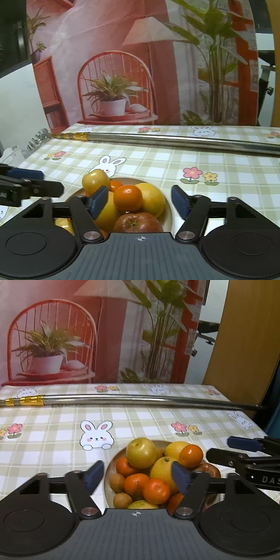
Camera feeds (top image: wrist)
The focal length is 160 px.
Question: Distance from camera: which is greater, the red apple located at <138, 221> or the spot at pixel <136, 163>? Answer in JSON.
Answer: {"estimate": "spot at pixel <136, 163>"}

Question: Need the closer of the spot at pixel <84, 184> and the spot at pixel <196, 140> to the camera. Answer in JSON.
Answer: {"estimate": "spot at pixel <84, 184>"}

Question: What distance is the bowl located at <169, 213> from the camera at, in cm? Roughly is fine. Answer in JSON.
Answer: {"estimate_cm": 22}

